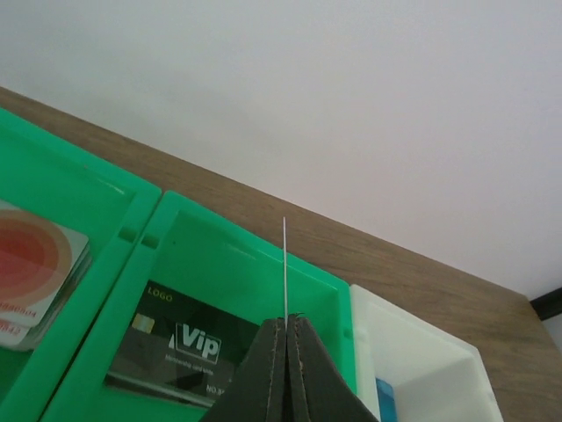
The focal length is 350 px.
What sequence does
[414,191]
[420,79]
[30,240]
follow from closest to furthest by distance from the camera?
[30,240] < [420,79] < [414,191]

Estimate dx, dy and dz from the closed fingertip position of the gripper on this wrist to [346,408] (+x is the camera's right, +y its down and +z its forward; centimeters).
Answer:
(0.9, -0.5, -4.2)

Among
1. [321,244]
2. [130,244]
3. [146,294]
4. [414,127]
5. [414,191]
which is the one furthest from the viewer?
[414,191]

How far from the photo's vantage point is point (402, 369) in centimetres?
26.0

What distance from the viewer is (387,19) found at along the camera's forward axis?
249 millimetres

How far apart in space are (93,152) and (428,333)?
10.97 inches

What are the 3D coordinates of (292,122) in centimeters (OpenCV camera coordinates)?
(0.7, -8.2, 30.8)

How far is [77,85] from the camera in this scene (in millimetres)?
268

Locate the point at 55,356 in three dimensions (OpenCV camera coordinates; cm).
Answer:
(-7.2, 4.5, 10.7)

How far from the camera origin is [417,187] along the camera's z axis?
0.381m

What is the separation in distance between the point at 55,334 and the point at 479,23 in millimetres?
321

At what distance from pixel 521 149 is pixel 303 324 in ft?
1.211

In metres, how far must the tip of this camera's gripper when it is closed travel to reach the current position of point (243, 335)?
0.139

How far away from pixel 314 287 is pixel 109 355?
115 mm

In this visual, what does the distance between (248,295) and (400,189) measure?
0.785 ft

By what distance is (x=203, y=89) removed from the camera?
0.913ft

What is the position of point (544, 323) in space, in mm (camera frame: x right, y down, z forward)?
(468, 198, 612)

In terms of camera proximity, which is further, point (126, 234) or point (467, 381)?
point (467, 381)

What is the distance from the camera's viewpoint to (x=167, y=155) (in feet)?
1.018

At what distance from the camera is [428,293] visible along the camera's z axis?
419 mm

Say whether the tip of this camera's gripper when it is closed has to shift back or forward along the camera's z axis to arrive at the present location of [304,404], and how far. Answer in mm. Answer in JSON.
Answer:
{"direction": "back", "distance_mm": 41}

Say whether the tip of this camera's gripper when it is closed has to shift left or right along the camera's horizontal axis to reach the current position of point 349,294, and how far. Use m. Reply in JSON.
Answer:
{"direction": "right", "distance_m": 0.039}

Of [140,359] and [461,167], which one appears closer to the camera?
[140,359]

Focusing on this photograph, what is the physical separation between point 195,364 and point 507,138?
0.348 metres

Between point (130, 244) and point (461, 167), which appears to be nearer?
point (130, 244)

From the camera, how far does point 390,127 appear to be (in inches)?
12.57

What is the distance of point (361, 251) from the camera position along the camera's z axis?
39.2cm
